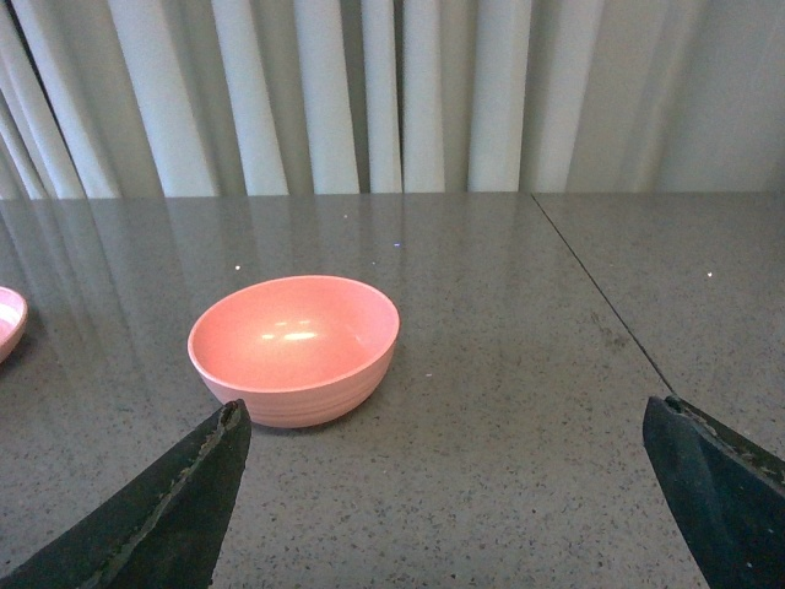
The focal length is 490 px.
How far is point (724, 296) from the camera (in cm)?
44.9
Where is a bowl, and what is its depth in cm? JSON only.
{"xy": [296, 350], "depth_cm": 38.0}
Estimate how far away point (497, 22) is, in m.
0.61
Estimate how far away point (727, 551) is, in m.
0.08
